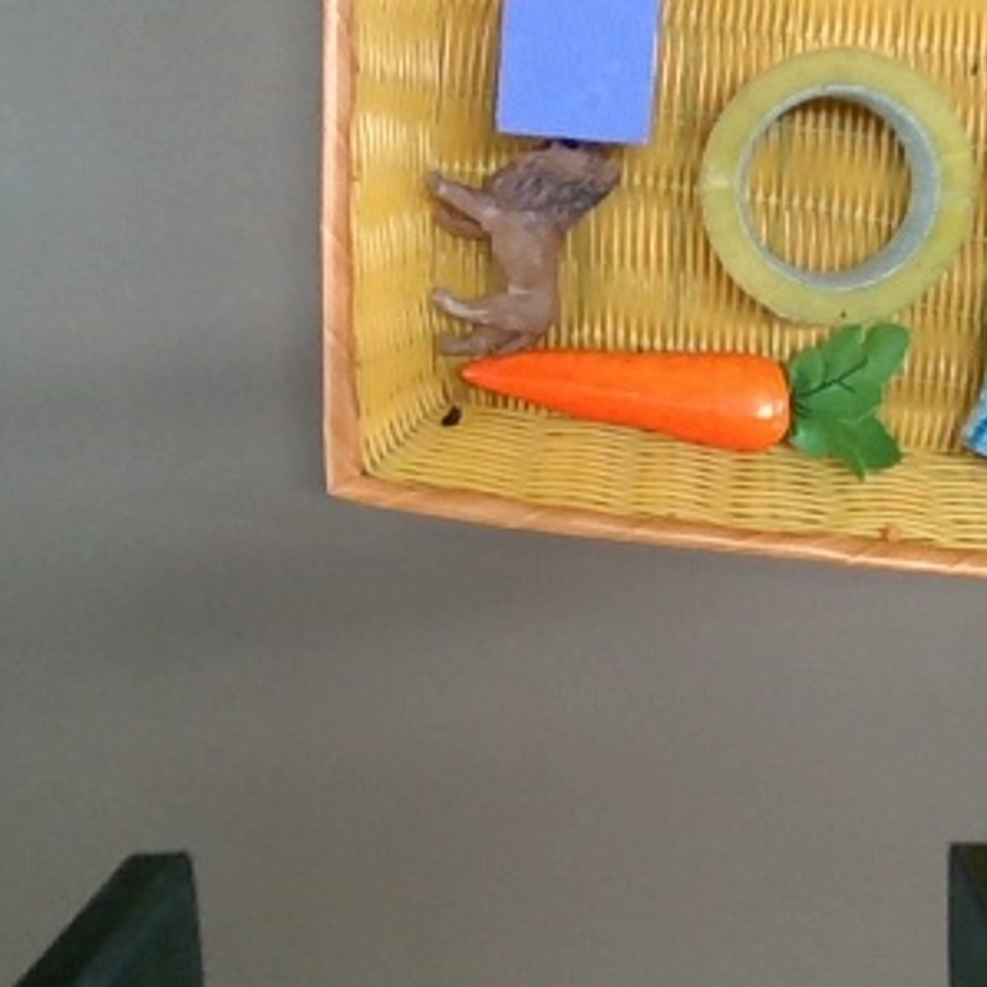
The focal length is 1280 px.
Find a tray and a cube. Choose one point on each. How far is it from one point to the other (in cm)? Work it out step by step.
Tray: at (351, 130), depth ~ 50.1 cm
Cube: at (585, 54), depth ~ 49.1 cm
Offset in the image plane ~ 9.6 cm
Depth offset = 50.1 - 49.1 = 1.0 cm
Straight-line distance = sqrt(offset in the image plane**2 + depth offset**2) = sqrt(9.6**2 + 1.0**2) = 9.7 cm
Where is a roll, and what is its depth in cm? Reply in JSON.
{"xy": [840, 186], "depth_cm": 56.3}
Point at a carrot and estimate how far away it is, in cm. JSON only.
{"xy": [675, 391], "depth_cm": 55.3}
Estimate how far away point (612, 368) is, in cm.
55.9
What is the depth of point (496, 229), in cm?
54.0
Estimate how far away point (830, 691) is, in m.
0.604
